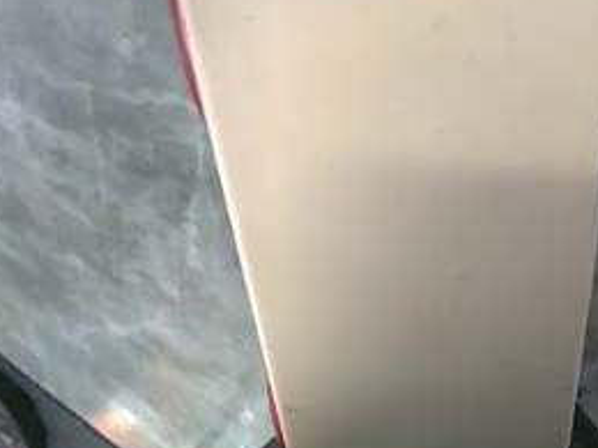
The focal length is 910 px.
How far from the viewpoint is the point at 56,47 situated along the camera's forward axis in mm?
197

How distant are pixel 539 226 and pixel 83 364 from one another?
0.27m

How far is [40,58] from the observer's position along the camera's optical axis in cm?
20.5

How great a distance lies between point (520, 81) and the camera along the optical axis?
0.06m

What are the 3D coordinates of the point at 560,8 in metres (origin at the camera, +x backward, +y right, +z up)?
(-0.059, 0.017, 0.014)

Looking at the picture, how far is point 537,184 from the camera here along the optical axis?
2.71 inches

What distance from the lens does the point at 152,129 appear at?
18.9 cm

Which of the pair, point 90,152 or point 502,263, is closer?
point 502,263

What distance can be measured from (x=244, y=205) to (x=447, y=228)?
0.02 metres

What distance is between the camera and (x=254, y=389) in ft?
0.76

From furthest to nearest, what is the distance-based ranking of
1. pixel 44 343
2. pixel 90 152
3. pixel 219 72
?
1. pixel 44 343
2. pixel 90 152
3. pixel 219 72

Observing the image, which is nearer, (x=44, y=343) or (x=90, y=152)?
(x=90, y=152)

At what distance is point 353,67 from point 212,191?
12.4 centimetres

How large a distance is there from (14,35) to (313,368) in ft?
0.48

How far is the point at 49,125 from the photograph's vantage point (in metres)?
0.22

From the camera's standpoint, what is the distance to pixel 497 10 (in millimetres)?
60

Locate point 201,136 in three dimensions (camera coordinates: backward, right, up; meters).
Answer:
(-0.178, -0.017, 0.016)

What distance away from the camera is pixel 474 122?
0.07m

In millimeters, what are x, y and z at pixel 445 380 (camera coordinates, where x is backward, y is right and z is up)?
(-85, 14, -15)

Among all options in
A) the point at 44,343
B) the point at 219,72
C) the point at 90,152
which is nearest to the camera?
the point at 219,72

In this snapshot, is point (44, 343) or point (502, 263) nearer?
point (502, 263)
